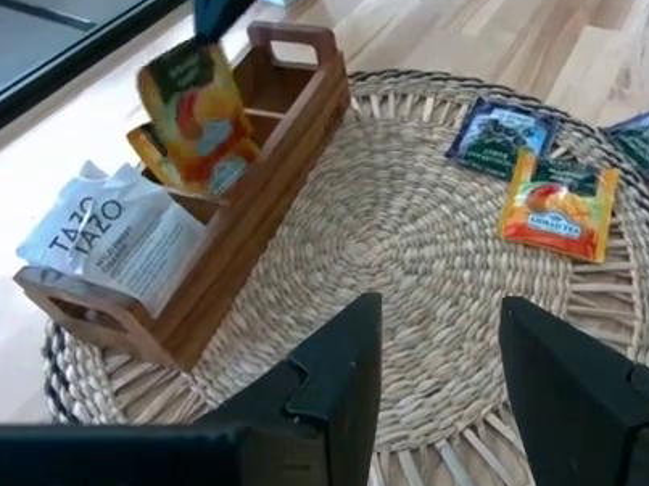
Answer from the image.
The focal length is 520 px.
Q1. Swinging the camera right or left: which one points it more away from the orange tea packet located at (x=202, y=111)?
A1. Right.

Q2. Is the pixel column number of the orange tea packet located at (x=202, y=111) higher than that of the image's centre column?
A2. No.

